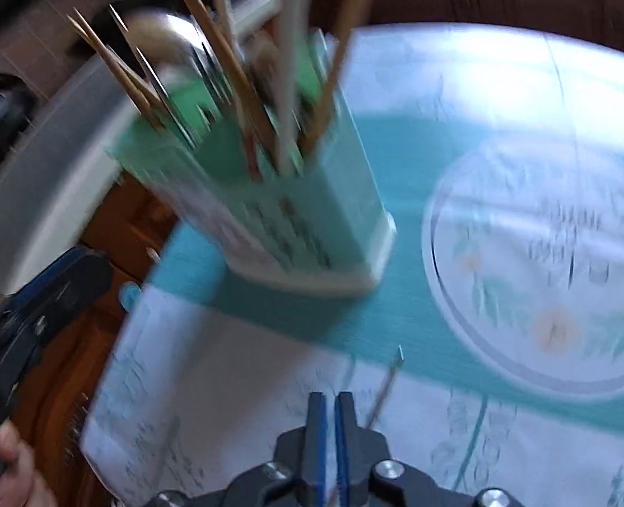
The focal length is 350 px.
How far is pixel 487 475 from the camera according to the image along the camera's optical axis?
12.1 centimetres

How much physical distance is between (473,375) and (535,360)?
0.114ft

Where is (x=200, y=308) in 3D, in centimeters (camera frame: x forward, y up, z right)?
(24.7, -4.0, -8.4)

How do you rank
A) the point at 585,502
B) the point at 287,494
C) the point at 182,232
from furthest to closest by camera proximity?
the point at 182,232 > the point at 585,502 > the point at 287,494

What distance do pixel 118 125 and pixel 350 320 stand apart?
0.422m

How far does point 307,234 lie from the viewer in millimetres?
175

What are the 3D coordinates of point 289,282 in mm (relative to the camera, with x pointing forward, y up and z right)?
(221, -19, -15)

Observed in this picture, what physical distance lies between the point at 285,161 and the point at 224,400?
0.151 metres

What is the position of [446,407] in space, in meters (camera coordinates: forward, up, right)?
(0.147, -0.074, 0.067)

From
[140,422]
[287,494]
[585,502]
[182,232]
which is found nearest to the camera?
[287,494]

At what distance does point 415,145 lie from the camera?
25.1 centimetres

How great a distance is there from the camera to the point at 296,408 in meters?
0.179

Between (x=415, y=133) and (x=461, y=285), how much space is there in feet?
0.463

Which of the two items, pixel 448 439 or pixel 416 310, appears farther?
pixel 416 310

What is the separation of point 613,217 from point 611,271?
43mm

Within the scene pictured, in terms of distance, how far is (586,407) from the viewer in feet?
0.381

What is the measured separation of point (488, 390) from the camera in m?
0.143

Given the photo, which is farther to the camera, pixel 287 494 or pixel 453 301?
pixel 453 301

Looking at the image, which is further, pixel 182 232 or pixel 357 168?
pixel 182 232

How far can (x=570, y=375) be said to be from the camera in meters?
0.129

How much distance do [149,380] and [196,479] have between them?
0.295 feet

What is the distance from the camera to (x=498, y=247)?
0.596 feet

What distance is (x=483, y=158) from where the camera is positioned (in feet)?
0.724
